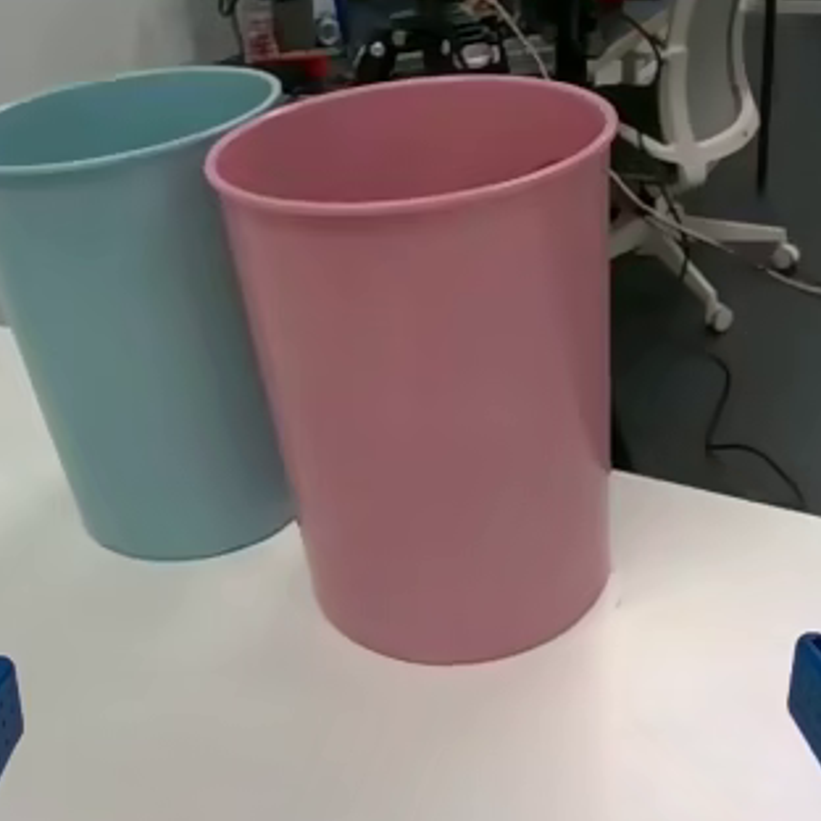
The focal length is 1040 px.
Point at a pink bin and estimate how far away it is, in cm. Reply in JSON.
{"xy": [430, 314], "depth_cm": 37.0}
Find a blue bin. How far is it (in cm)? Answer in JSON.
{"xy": [106, 238], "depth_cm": 45.3}
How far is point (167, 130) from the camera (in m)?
0.585
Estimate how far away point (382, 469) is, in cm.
41.1
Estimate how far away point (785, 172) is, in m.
3.186
